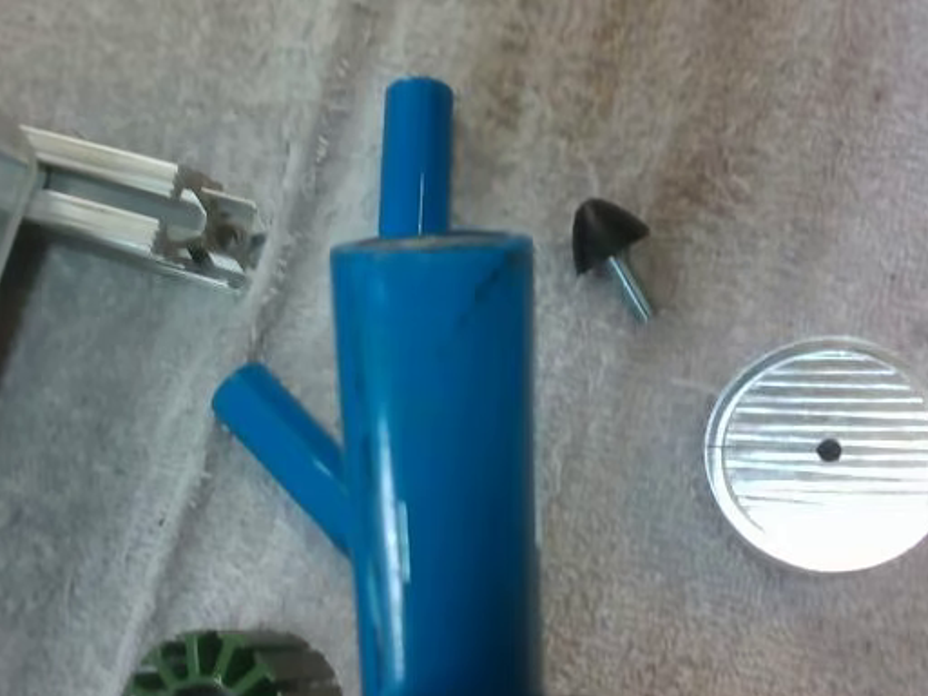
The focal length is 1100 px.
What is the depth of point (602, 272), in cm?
27.8
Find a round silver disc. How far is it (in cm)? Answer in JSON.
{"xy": [832, 459], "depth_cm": 23.1}
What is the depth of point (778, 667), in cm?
25.3
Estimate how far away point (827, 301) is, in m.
0.263
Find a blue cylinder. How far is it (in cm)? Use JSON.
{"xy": [417, 102], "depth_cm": 28.3}
